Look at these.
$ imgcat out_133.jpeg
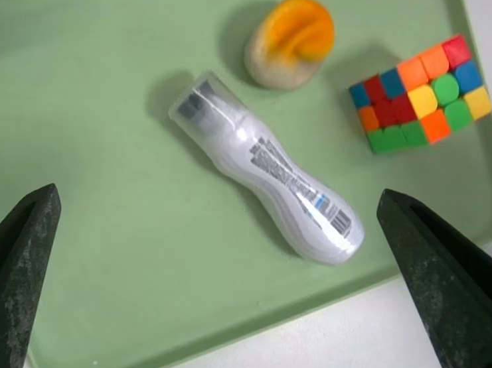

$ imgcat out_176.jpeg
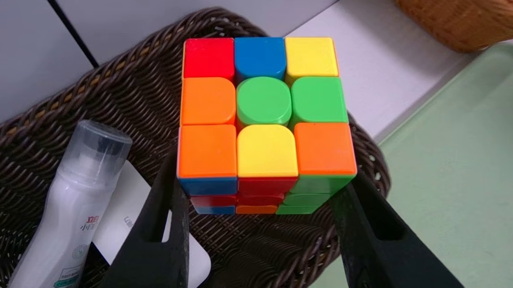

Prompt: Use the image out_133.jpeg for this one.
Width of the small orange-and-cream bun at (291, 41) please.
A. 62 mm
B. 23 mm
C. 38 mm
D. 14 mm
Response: A

